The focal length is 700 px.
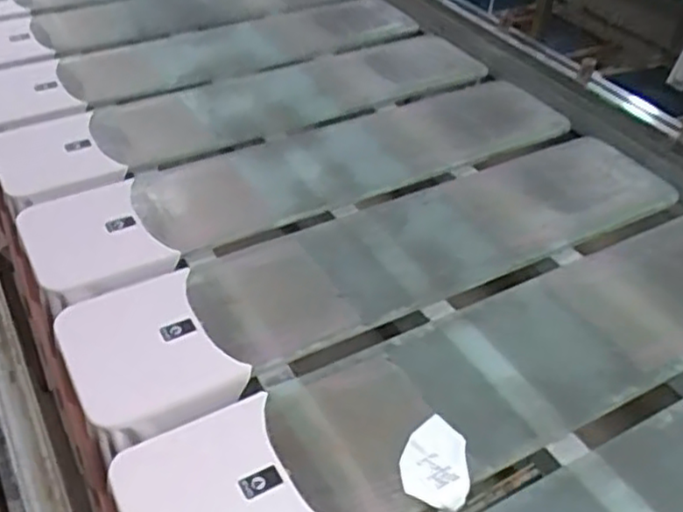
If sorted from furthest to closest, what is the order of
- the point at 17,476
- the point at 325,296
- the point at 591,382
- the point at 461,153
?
the point at 461,153
the point at 325,296
the point at 591,382
the point at 17,476

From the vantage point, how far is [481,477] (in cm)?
70.4

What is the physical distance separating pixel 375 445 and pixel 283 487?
10.7cm

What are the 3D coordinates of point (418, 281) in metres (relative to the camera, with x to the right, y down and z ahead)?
(0.098, 0.032, 0.887)

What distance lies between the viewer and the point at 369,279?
0.883 meters

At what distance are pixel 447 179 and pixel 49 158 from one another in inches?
24.12

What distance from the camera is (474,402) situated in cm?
75.7

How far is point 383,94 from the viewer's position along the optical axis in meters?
1.360

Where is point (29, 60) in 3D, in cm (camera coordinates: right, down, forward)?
(-59.6, -37.3, 132.6)

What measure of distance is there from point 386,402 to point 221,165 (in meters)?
0.508

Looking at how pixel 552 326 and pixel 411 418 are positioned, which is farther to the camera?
pixel 552 326

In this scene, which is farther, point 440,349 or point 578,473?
point 440,349

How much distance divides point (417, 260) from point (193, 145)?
17.68 inches

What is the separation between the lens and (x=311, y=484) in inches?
26.58

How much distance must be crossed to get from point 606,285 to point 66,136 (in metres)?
0.836

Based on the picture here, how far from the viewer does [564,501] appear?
0.674m

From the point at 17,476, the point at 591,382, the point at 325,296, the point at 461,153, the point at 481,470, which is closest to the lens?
the point at 17,476

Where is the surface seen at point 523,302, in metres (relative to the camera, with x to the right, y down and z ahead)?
(0.224, 0.057, 0.867)

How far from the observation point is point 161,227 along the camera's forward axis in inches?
37.38

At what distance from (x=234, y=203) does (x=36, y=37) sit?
27.26 inches

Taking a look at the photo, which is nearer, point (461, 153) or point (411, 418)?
point (411, 418)

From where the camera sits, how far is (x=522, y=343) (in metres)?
0.816

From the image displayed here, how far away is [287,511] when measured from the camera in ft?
2.138
